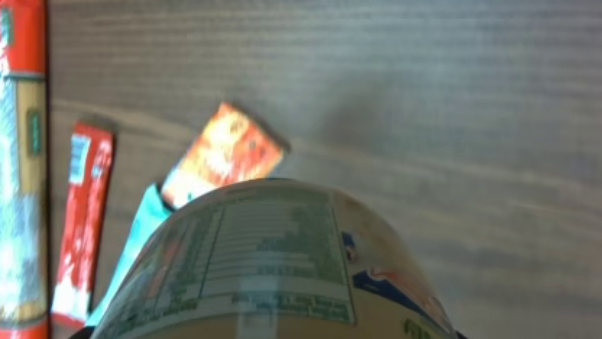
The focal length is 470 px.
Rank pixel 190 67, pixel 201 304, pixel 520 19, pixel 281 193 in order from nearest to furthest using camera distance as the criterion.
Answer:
pixel 201 304 < pixel 281 193 < pixel 520 19 < pixel 190 67

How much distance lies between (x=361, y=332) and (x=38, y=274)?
13.54 inches

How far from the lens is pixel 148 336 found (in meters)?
0.06

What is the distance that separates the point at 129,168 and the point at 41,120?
0.231 feet

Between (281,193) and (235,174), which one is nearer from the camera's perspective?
(281,193)

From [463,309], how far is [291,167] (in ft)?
0.49

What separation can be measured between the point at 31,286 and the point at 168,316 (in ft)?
1.07

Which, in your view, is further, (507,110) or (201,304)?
(507,110)

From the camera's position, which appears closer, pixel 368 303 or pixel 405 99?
pixel 368 303

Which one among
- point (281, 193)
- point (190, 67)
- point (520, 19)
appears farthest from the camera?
point (190, 67)

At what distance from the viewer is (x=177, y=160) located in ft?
1.07

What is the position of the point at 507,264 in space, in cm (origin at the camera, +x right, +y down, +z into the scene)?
(13.4, 6.2, 31.1)

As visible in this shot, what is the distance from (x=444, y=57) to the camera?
298 millimetres

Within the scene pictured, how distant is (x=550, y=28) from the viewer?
0.29 meters

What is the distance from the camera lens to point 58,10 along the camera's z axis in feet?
1.05

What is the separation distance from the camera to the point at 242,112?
0.32 meters

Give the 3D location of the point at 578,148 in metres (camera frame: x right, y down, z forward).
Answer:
(0.170, -0.013, 0.297)

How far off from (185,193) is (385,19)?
168 millimetres

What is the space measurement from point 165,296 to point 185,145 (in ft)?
0.87

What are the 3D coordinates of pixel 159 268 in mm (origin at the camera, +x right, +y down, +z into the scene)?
(-24, 17, 78)

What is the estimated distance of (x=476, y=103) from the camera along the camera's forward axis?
300 mm

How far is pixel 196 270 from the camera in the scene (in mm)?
73

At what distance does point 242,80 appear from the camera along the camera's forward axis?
1.031ft
